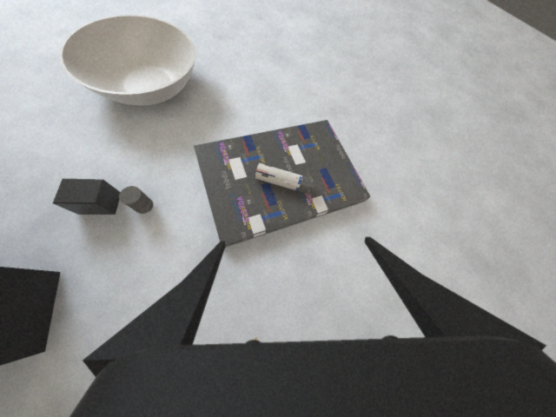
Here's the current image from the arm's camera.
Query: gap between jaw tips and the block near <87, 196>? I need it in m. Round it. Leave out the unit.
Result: 0.20
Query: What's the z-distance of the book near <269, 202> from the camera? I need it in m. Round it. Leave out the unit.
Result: 0.23
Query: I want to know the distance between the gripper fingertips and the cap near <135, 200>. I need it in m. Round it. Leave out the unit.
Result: 0.17
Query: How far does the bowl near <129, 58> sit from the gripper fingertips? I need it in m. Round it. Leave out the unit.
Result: 0.37
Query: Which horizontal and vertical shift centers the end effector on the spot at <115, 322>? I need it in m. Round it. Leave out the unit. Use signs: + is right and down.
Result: (-0.16, 0.10)
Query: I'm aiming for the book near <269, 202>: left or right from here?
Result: left
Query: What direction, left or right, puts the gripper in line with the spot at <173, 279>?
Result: left
